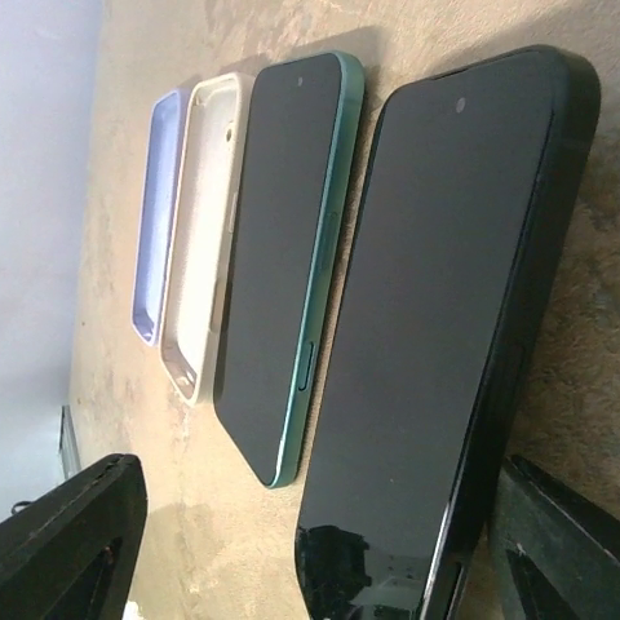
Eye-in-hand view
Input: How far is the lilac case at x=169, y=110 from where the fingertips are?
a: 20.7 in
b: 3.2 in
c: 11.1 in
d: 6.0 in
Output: c
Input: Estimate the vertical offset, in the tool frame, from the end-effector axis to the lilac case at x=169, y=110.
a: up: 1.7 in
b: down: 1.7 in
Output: a
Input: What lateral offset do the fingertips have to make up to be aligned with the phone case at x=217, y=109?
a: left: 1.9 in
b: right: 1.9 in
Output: a
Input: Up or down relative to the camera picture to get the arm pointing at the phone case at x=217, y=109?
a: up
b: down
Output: a
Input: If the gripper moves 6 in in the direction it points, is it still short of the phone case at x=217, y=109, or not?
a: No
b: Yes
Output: b
